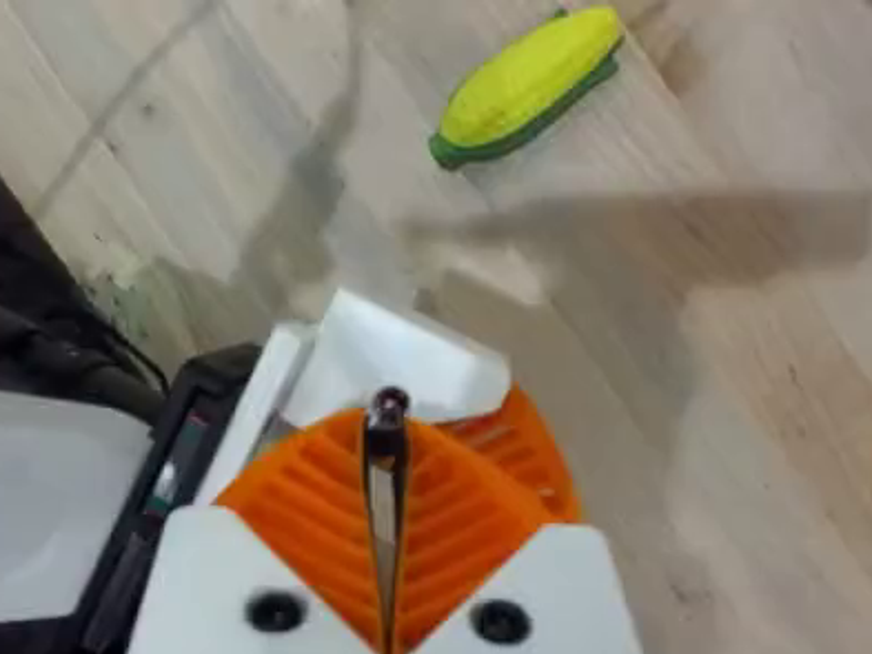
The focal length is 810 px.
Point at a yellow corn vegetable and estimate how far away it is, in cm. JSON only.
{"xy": [531, 80], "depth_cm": 32.9}
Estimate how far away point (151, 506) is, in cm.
21.5
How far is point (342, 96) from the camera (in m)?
0.376
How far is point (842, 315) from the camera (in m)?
0.349
